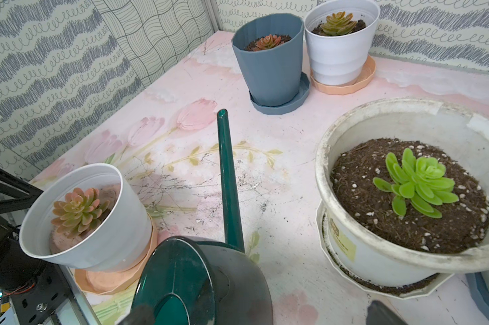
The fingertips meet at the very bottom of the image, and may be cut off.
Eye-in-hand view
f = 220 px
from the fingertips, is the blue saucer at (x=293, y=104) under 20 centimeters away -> no
